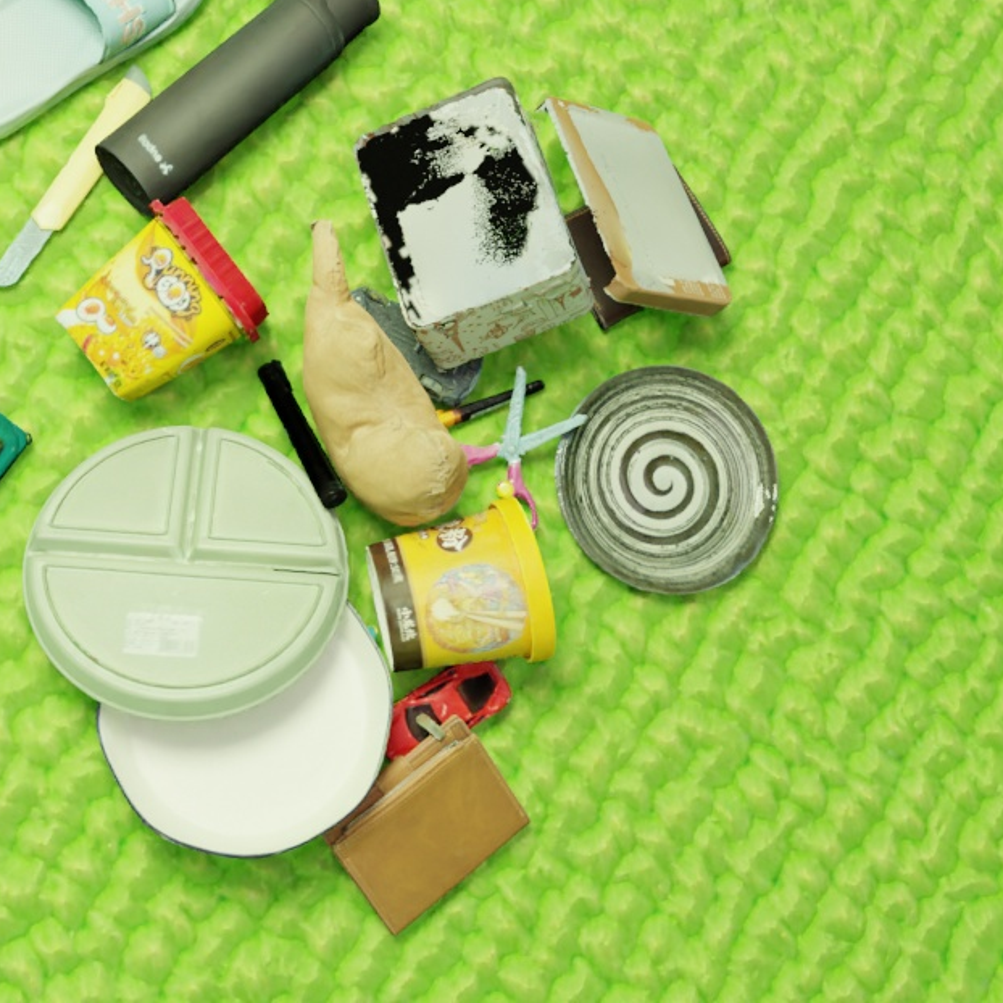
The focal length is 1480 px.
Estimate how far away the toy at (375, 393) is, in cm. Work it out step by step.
Opposite edges: (311, 234), (462, 494)
Real size ≈ 21.4 cm
Apparent size = sqrt((462 - 311)^2 + (494 - 234)^2) = 301 px
Distance = focal length * real size / apparent size = 1480 * 21.4 / 301 = 105.2 cm
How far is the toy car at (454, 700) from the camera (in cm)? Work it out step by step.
Opposite edges: (387, 741), (511, 692)
Real size ≈ 9.8 cm
Apparent size = sqrt((511 - 387)^2 + (741 - 692)^2) = 133 px
Distance = focal length * real size / apparent size = 1480 * 9.8 / 133 = 109.1 cm
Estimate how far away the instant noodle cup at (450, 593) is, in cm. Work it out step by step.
Opposite edges: (370, 582), (548, 582)
Real size ≈ 12.8 cm
Apparent size = 548 - 370 = 178 px
Distance = focal length * real size / apparent size = 1480 * 12.8 / 178 = 106.4 cm
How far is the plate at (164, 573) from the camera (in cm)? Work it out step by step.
Opposite edges: (22, 573), (347, 573)
Real size ≈ 22.8 cm
Apparent size = 347 - 22 = 325 px
Distance = focal length * real size / apparent size = 1480 * 22.8 / 325 = 103.8 cm
